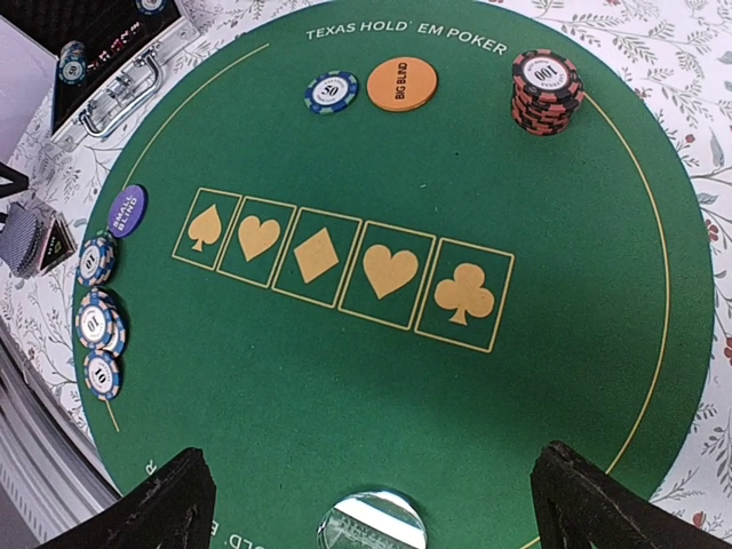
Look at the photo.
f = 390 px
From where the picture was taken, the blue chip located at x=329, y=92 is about 10.2 in away.
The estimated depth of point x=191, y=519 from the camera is 3.2 in.
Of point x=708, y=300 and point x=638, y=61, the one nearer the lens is point x=708, y=300.
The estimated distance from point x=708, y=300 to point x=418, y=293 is 7.0 in.
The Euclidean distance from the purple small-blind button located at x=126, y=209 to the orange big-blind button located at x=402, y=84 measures 9.5 in.
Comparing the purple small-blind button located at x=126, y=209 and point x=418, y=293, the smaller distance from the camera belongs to point x=418, y=293.
